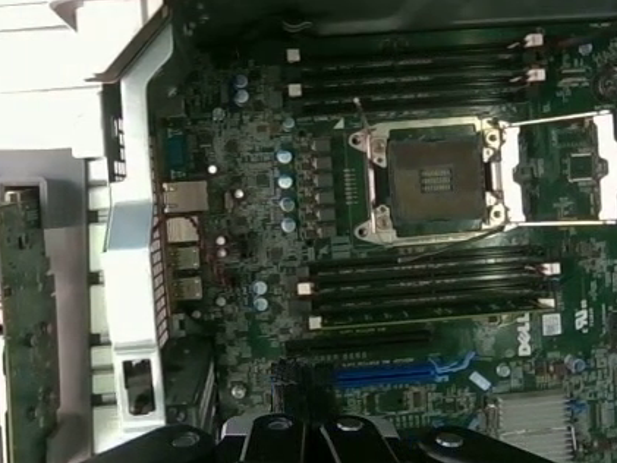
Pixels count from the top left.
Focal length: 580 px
What's the depth of the socket seen at x=433, y=175 in this frame? 355 millimetres
The motherboard seen at x=242, y=219 closer than 770 millimetres to the lens? Answer yes or no. yes
What distance is the gpu seen at x=25, y=337 from the camera at? 299 millimetres
Point x=613, y=125 is how far from the camera? 313 millimetres
Quick check: how far is the socket seen at x=433, y=175 from the gpu seen at x=25, y=337? 250 millimetres
